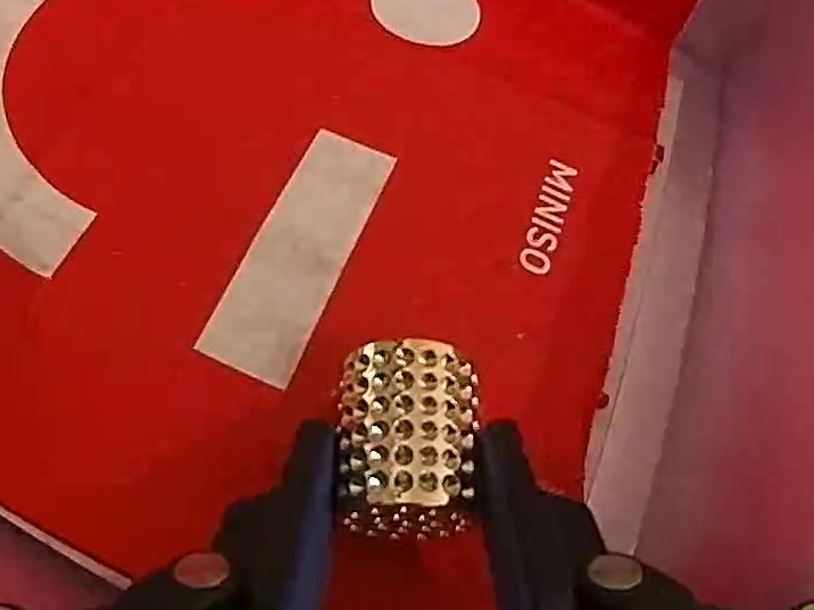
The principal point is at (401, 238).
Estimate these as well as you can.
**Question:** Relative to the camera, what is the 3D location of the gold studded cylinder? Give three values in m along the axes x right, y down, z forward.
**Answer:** (0.000, 0.022, 0.118)

